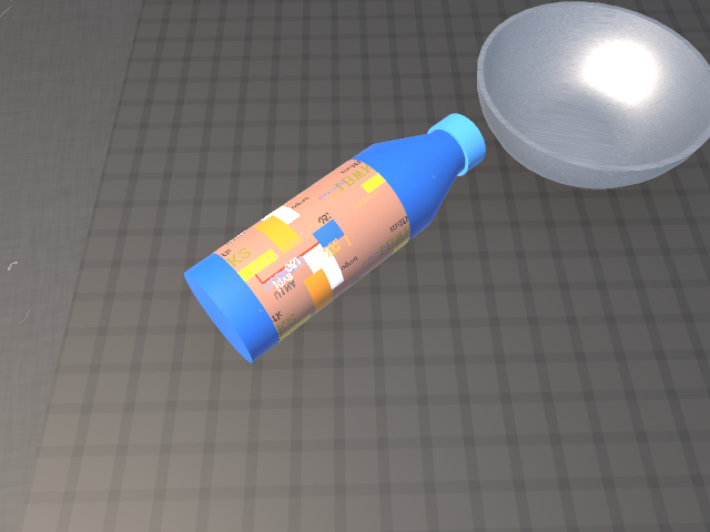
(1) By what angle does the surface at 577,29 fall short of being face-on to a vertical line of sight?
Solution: Roughly 69°
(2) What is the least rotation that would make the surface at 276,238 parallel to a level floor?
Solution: Roughly 4°
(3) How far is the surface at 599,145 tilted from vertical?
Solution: Roughly 90°
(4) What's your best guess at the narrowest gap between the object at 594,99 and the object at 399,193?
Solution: Roughly 0.8 cm
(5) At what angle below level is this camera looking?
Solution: Roughly 60°
